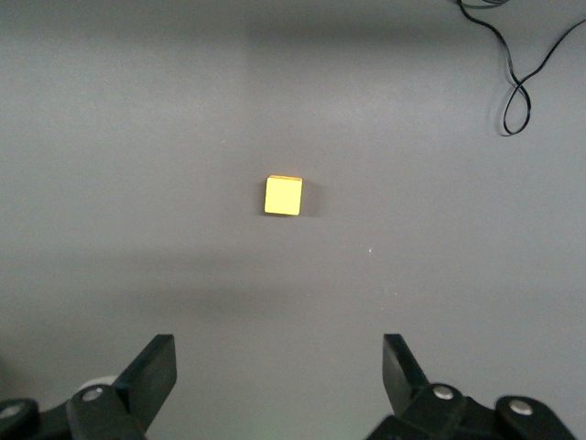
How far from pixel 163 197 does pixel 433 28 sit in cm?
47.9

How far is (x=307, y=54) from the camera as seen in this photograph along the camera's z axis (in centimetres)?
51.9

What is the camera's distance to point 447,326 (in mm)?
598

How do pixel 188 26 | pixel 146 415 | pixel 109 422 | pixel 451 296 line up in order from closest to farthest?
pixel 109 422 < pixel 146 415 < pixel 188 26 < pixel 451 296

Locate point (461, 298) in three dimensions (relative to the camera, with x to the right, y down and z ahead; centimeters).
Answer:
(27.6, 12.8, 58.8)

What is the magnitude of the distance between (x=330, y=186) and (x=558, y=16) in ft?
1.328

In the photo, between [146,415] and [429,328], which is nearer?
[146,415]

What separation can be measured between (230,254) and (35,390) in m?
0.443

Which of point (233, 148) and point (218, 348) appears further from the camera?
point (218, 348)

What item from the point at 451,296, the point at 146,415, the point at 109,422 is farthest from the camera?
the point at 451,296

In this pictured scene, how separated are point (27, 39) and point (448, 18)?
61.8 cm

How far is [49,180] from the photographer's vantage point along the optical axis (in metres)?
0.558

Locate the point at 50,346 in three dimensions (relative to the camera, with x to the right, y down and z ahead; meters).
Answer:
(-0.428, 0.218, 0.614)

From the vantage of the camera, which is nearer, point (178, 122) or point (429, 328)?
point (178, 122)

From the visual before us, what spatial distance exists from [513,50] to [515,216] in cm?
24.9

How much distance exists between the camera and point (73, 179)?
55.8 cm

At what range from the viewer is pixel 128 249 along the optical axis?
57.9cm

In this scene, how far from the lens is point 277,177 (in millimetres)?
523

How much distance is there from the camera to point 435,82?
52.4cm

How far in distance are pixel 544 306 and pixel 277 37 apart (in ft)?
2.002

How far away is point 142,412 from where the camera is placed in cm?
12.1

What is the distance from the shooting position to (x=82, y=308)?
600mm

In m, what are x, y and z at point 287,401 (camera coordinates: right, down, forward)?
(-0.013, 0.322, 0.629)
